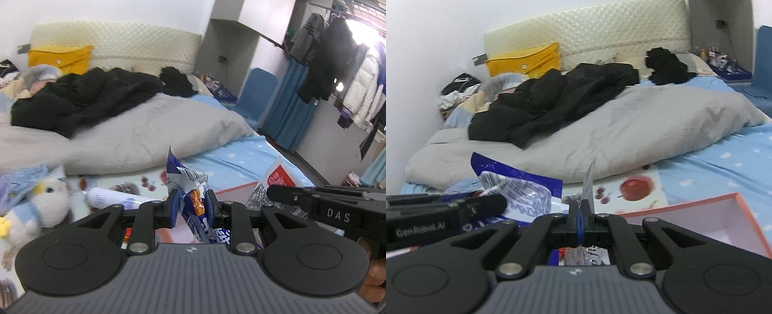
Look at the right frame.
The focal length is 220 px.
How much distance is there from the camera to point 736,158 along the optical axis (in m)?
0.59

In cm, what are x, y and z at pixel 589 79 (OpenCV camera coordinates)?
(4.7, -33.7, 93.6)

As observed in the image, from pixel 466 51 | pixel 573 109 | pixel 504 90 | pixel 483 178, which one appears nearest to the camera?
pixel 483 178

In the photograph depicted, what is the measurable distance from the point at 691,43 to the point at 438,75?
91.47 inches

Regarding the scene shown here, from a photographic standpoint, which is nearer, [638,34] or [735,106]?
[735,106]

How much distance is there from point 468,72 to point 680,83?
76.12 inches

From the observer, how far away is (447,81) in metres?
1.81

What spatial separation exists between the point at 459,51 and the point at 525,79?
40.43 inches

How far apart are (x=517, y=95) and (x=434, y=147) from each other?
1.593 ft

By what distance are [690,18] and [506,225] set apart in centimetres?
213.0

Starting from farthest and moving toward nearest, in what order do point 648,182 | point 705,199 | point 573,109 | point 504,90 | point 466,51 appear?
point 466,51 → point 504,90 → point 573,109 → point 648,182 → point 705,199

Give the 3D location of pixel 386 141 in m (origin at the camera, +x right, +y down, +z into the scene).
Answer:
(-1.307, -0.095, 1.089)

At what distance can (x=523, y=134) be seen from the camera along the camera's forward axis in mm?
754

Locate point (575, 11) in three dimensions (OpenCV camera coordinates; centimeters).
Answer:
(-2.2, -120.0, 155.5)

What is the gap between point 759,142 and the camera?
61.5cm

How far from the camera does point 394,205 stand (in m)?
0.14

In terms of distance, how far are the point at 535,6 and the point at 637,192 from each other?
5.870 feet

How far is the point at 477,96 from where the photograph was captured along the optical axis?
1.37 m

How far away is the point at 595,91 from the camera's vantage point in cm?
85.2

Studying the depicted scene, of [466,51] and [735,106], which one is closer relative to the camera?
[735,106]

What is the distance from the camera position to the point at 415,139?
4.540 feet

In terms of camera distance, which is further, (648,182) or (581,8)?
(581,8)

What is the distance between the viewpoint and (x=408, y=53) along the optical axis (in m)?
1.24
